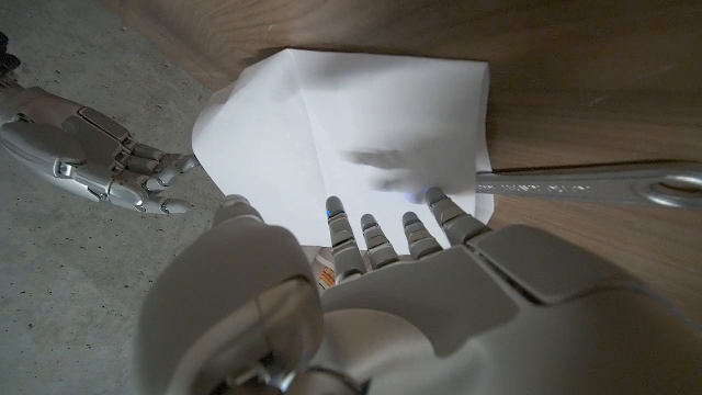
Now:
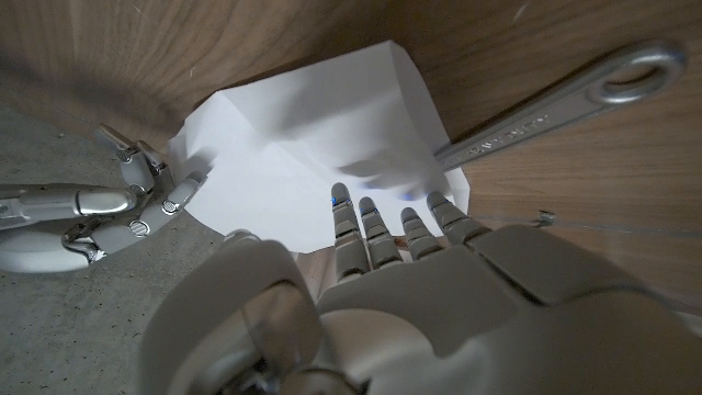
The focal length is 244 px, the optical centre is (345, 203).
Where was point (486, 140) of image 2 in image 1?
[525, 184]
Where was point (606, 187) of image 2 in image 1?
[623, 258]
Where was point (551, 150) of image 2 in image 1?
[583, 212]
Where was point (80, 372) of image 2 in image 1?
[111, 245]
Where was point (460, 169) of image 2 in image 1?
[492, 195]
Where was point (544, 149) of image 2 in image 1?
[577, 209]
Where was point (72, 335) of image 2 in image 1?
[109, 213]
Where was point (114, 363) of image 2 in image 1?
[138, 247]
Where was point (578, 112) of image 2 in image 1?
[619, 196]
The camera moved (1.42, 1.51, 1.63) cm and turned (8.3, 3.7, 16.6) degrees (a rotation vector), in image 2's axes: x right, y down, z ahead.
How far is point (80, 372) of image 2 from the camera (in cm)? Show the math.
In image 1: (111, 245)
Lens distortion: small, but non-square pixels can throw off triangulation
Estimated depth ≈ 57.4 cm
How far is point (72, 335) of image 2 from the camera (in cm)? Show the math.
In image 1: (109, 213)
Lens distortion: small, but non-square pixels can throw off triangulation
Estimated depth ≈ 56.1 cm
